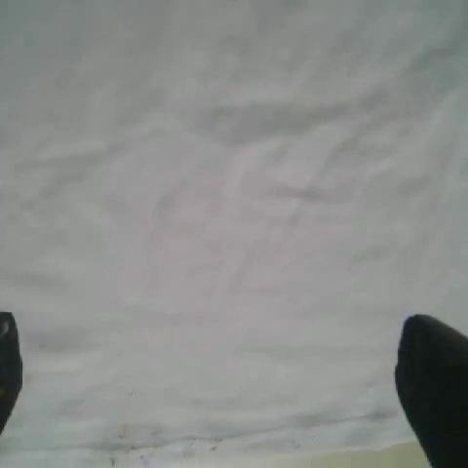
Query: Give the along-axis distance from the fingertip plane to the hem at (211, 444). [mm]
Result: 85 millimeters or so.
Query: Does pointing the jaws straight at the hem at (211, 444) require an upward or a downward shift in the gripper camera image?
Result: Camera frame says down.
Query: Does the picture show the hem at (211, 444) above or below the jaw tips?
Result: The hem at (211, 444) appears below the jaw tips in the picture.
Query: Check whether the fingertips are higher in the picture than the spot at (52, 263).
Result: No.
